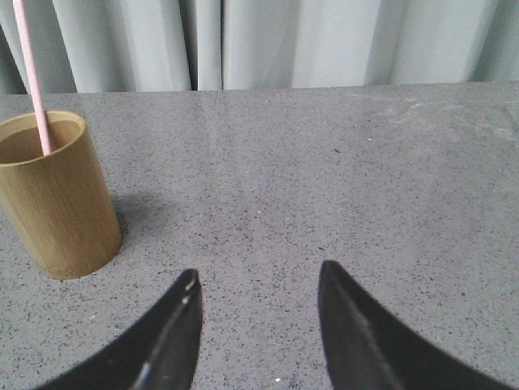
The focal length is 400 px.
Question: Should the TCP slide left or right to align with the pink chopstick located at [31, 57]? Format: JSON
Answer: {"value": "left"}

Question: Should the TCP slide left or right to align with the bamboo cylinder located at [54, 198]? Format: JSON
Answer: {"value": "left"}

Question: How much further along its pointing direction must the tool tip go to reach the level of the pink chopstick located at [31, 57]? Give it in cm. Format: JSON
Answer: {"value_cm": 23.7}

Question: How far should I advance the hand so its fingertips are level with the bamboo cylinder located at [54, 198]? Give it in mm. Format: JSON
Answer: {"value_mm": 184}

